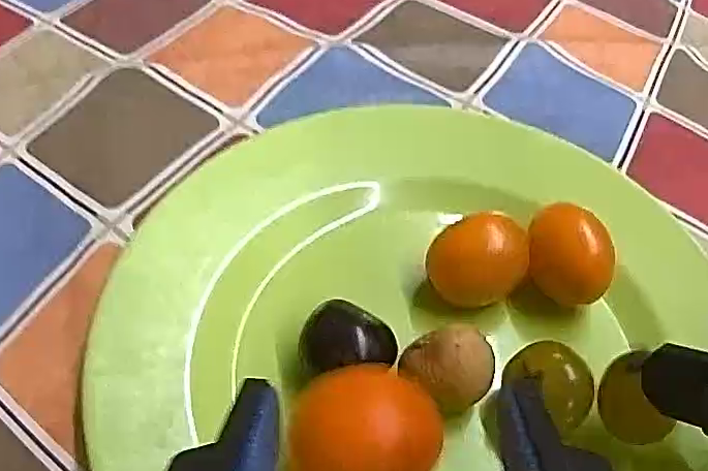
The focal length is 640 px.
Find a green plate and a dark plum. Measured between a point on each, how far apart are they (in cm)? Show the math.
Green plate: pixel (211, 257), depth ~ 20.2 cm
Dark plum: pixel (347, 337), depth ~ 17.9 cm
Offset across the image ~ 5.1 cm
Depth offset = 20.2 - 17.9 = 2.3 cm
Distance = sqrt(offset across the image**2 + depth offset**2) = sqrt(5.1**2 + 2.3**2) = 5.6 cm
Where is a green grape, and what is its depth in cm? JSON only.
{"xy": [624, 397], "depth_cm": 17.3}
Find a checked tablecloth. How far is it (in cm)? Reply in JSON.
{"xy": [87, 30], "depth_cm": 30.4}
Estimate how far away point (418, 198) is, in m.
0.238
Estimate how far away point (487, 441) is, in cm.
18.4
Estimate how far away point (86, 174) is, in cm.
24.0
